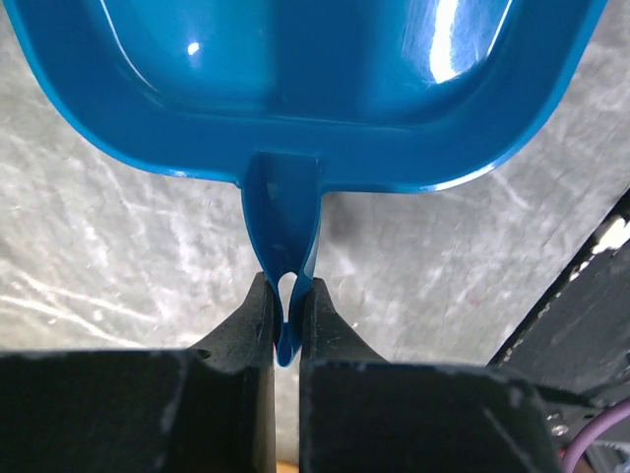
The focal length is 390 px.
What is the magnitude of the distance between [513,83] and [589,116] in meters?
0.05

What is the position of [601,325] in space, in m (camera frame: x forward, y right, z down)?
(0.188, 0.142, 0.043)

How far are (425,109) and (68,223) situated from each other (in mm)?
151

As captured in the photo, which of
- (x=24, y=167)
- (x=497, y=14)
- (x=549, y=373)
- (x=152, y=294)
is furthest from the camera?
(x=549, y=373)

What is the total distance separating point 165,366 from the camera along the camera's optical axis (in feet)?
0.11

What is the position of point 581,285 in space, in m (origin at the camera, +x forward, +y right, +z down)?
(0.171, 0.120, 0.021)

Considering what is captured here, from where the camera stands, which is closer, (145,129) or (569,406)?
(145,129)

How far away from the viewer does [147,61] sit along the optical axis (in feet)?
0.37

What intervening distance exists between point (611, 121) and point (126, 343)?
247 mm

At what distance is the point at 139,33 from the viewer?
10.8cm

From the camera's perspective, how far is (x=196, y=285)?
18.5 centimetres

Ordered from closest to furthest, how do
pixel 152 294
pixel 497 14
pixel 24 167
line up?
pixel 497 14, pixel 24 167, pixel 152 294

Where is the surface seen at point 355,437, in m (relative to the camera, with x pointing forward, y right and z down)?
(0.028, 0.003, 0.015)

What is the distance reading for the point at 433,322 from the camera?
7.70 inches

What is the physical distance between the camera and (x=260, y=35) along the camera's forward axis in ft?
0.36

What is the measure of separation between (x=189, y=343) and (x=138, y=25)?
0.534 feet

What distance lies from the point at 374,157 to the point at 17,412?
0.297 ft

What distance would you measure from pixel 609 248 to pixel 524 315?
5.0 centimetres

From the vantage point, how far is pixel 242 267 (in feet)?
0.58

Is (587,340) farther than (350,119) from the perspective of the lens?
Yes

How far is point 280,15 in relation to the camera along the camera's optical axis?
107 mm

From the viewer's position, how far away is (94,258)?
0.581 ft

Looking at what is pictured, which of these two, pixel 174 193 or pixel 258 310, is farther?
pixel 174 193
